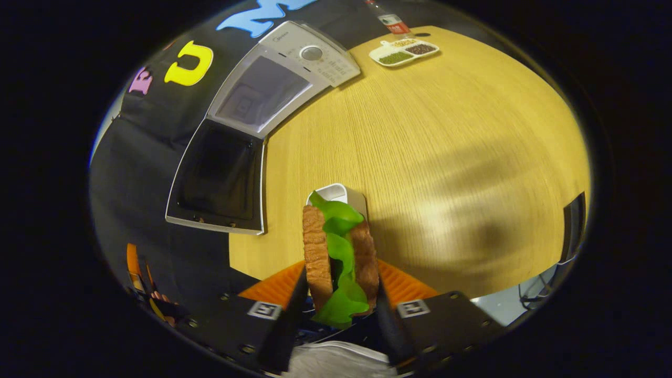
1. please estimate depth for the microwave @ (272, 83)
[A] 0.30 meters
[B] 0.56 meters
A
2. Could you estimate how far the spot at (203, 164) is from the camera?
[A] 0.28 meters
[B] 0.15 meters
A
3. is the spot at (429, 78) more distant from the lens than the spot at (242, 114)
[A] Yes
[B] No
B
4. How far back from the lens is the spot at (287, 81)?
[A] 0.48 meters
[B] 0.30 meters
B
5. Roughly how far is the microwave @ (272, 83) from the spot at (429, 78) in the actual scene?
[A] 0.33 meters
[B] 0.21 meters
A
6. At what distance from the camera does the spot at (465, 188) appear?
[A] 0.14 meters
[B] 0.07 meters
A
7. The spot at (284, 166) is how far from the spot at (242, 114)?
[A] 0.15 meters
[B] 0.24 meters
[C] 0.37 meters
B
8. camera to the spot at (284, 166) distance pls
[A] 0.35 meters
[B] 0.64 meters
A
